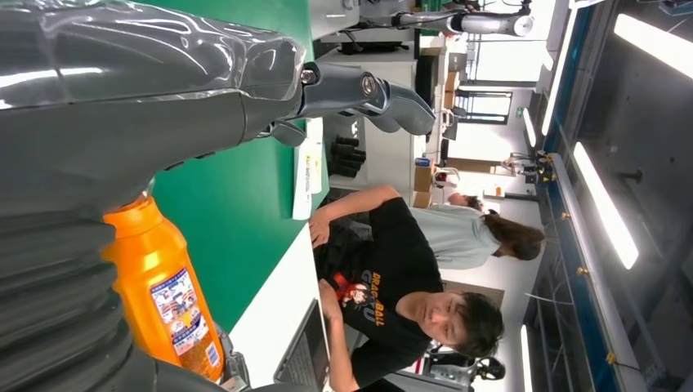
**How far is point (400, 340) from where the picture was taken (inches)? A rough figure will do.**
47

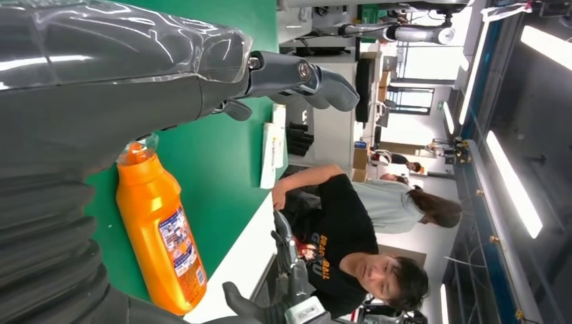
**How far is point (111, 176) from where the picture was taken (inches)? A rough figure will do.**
16

